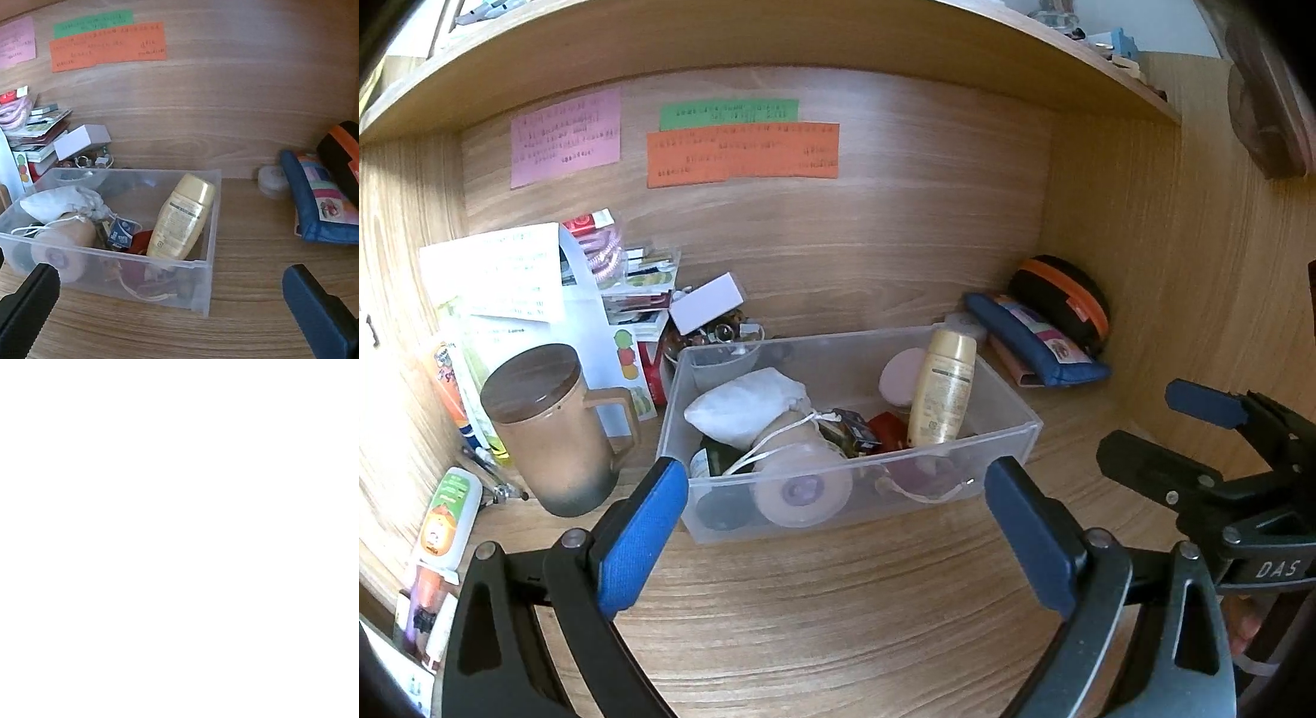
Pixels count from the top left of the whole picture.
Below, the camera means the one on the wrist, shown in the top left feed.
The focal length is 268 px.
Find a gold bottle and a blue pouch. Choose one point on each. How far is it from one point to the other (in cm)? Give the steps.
Gold bottle: at (184, 217), depth: about 27.5 cm
Blue pouch: at (325, 208), depth: about 27.8 cm
Offset in the image plane: about 16.9 cm
Depth offset = 27.8 - 27.5 = 0.3 cm
Straight-line distance = sqrt(offset in the image plane^2 + depth offset^2) = sqrt(16.9^2 + 0.3^2) = 16.9 cm
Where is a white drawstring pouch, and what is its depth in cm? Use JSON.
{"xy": [61, 202], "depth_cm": 30.1}
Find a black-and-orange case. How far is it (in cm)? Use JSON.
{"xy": [358, 164], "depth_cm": 26.5}
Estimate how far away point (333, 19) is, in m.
0.290
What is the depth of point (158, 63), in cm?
38.8
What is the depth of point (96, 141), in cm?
41.4
